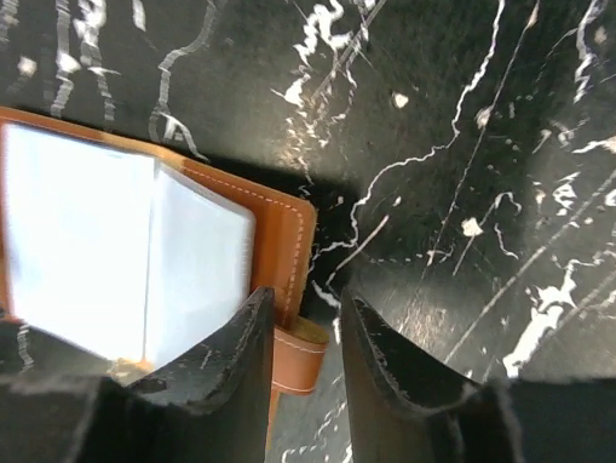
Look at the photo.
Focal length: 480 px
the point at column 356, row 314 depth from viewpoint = 0.12 m.
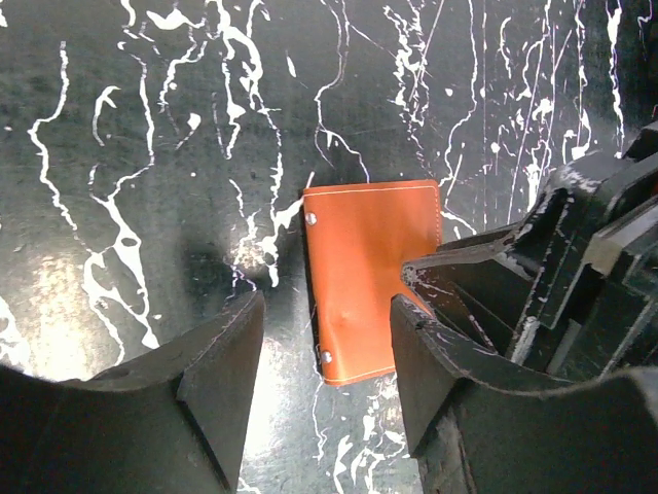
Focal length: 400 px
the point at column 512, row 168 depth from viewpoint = 0.27 m.
